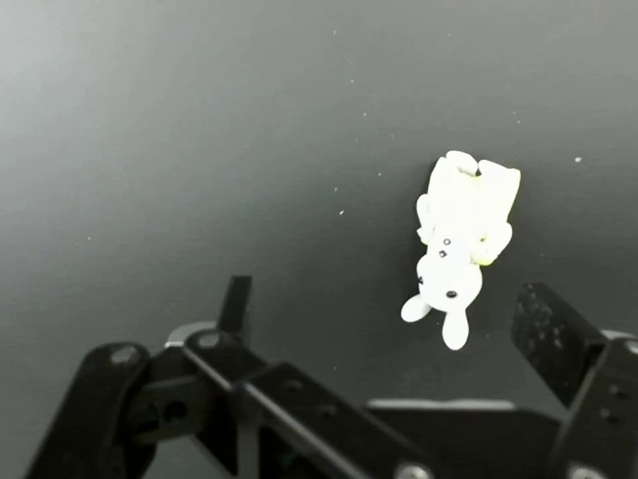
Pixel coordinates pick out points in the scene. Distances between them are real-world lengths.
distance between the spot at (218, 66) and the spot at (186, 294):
12.7 cm
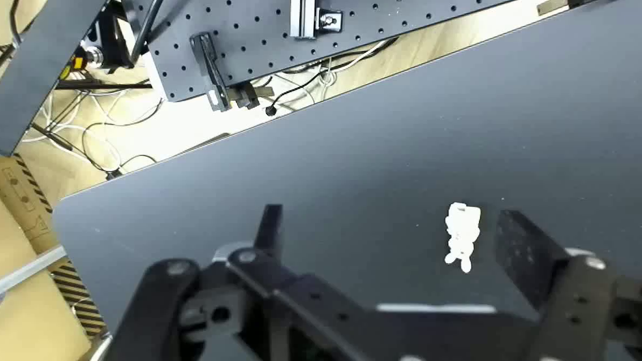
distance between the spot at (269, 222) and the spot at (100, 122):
151.8 cm
